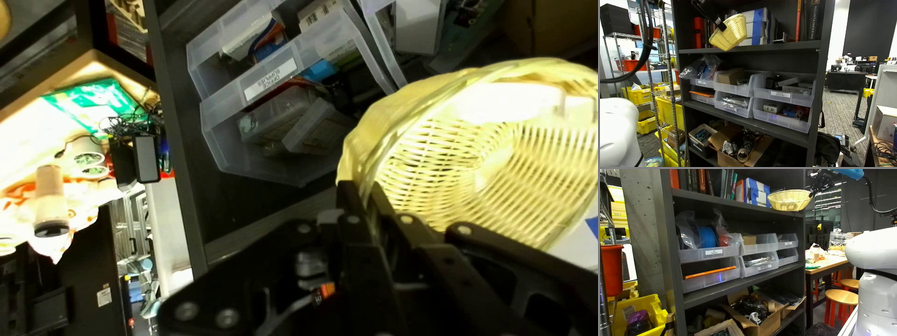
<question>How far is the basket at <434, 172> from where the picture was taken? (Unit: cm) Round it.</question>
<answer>The basket at <434, 172> sits 24 cm from the camera.</answer>
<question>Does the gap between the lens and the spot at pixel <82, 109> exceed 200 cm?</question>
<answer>No.</answer>
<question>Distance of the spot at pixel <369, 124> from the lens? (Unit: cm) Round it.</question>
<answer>The camera is separated from the spot at pixel <369, 124> by 18 cm.</answer>
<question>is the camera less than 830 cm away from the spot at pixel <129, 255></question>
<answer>Yes.</answer>
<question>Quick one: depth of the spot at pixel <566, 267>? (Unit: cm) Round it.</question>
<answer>From the lens, the spot at pixel <566, 267> is about 10 cm away.</answer>
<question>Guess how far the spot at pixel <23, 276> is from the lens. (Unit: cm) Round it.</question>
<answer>In this image, the depth of the spot at pixel <23, 276> is roughly 197 cm.</answer>
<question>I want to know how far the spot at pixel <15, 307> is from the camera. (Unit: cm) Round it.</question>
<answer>In camera coordinates, the spot at pixel <15, 307> has a depth of 192 cm.</answer>
